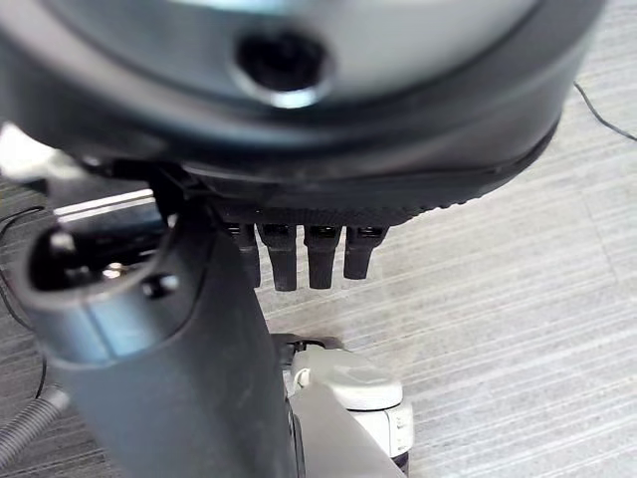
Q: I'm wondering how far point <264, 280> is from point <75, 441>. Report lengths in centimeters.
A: 50
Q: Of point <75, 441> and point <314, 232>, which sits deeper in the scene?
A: point <75, 441>
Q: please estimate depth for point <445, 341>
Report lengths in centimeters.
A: 60
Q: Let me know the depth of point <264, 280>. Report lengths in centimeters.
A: 62
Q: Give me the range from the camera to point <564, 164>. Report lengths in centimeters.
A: 66
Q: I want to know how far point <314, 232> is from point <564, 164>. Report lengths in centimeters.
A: 78
